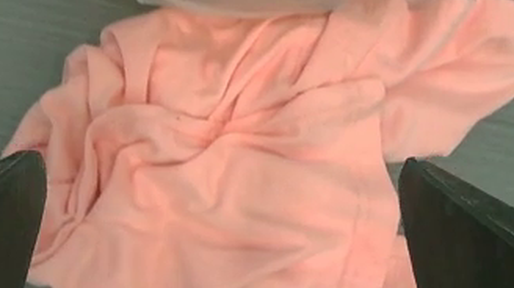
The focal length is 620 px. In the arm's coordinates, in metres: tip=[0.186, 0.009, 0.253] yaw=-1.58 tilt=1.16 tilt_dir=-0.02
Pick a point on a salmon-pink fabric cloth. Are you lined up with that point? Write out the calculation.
Salmon-pink fabric cloth: at (223, 210)
Going straight down, the gripper lands at: (218, 226)
Offset right in the image ≈ 0.003 m
Offset up in the image ≈ 0.009 m
Image right, in the arm's axes = (cos(yaw), sin(yaw)) = (cos(-1.58), sin(-1.58)) = (-0.009, -1.000)
Image up, in the arm's axes = (-sin(yaw), cos(yaw)) = (1.000, -0.009)
Move = offset right · image right + offset up · image up = 0.003 · (-0.009, -1.000) + 0.009 · (1.000, -0.009) = (0.009, -0.003) m
Goal = tip + move = (0.186, 0.009) + (0.009, -0.003) = (0.195, 0.006) m
Distance to move = √(0.009² + (-0.003)²) = 0.009 m
Lined up (within 0.02 m)? 0.009 < 0.02, so yes
